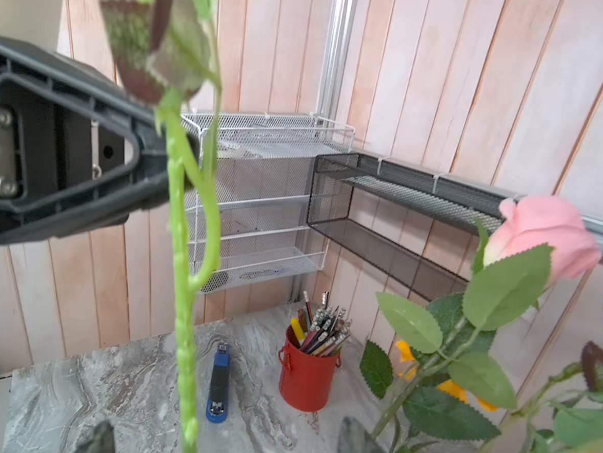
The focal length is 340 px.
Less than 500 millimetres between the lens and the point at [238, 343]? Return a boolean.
False

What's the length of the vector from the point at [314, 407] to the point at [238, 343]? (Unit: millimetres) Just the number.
204

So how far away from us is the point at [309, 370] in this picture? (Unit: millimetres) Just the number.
586

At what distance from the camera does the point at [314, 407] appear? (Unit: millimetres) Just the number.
617

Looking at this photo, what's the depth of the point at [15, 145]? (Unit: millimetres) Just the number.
100

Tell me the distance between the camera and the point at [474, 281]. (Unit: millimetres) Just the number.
244

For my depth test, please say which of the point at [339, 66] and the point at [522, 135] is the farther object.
point at [339, 66]

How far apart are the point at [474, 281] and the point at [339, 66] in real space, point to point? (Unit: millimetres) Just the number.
656

